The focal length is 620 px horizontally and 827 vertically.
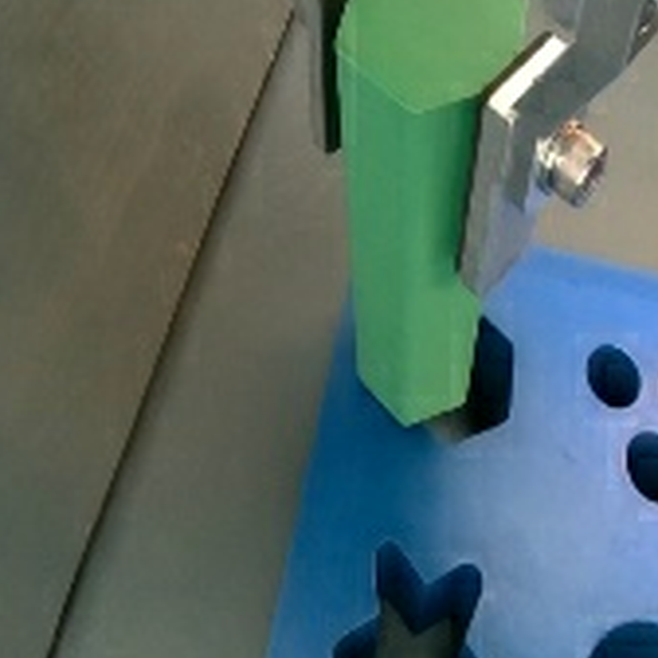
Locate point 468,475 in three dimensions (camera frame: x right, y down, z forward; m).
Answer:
(0.044, 0.034, 0.190)

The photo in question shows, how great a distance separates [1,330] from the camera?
8.58 inches

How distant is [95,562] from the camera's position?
235 mm

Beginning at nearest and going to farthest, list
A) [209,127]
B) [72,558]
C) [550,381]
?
[550,381] < [72,558] < [209,127]

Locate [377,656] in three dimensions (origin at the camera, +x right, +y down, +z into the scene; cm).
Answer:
(1.7, 8.4, 21.1)

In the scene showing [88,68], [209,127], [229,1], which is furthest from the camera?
[229,1]

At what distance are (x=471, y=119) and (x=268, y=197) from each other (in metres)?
0.195

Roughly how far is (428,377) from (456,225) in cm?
5.0

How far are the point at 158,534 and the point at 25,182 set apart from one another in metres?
0.109

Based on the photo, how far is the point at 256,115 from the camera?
0.330 meters

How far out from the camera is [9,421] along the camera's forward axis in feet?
0.707

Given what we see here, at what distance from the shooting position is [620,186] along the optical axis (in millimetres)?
302

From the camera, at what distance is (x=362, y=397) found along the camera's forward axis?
203 millimetres

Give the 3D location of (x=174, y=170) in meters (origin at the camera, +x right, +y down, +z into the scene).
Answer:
(-0.069, -0.053, 0.279)

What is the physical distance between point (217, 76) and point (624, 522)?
23.6cm

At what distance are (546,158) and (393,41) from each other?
3.6 centimetres

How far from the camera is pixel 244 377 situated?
264 mm

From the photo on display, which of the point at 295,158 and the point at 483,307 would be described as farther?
the point at 295,158

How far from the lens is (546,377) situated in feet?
0.664

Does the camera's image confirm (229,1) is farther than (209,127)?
Yes

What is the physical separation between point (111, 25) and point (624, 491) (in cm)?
24.3

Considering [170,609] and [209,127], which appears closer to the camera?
[170,609]

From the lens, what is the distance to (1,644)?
205 millimetres
